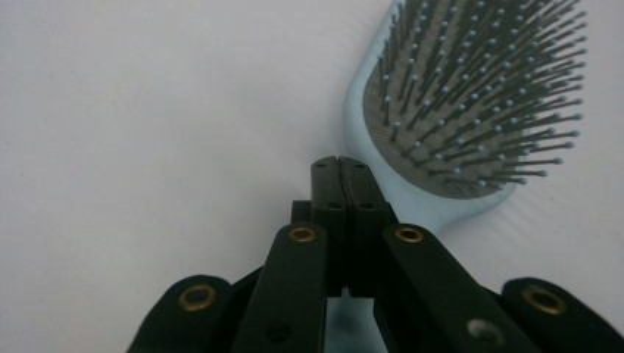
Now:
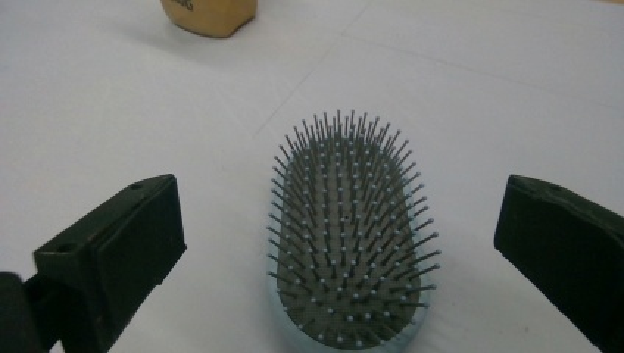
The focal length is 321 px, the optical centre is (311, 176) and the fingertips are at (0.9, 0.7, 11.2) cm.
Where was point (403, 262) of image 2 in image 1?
[522, 124]
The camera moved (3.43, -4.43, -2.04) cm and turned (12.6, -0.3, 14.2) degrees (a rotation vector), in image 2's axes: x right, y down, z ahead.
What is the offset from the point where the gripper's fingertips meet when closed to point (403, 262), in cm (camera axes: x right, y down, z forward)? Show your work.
Match in image 1: (522, 124)
Lens distortion: small
With the camera's turn undone = (522, 124) rotated by (-12.6, 0.3, -14.2) degrees = (508, 145)
Shift in y = 145 - 262 = -117 px
Pixels from centre = 145 - 176 = -31 px
Depth = (focal length * move down - pixels from centre * move ahead) / shift = (321 * (-4.43) - (-31) * (-2.04)) / (-117) = (-1422.03 - 63.24) / (-117) = -1485.27 / (-117) = 12.7 cm
Right of the camera = (x - centre x) * depth / focal length = (403 - 311) * 12.7 / 321 = 3.6 cm
Down from the camera = (y - centre y) * depth / focal length = (262 - 176) * 12.7 / 321 = 3.4 cm
Offset = (right, down, depth) - fingertips = (3.6, 3.4, 12.7) - (0.9, 0.7, 11.2) = (2.7, 2.7, 1.5) cm
Between the fingers? no
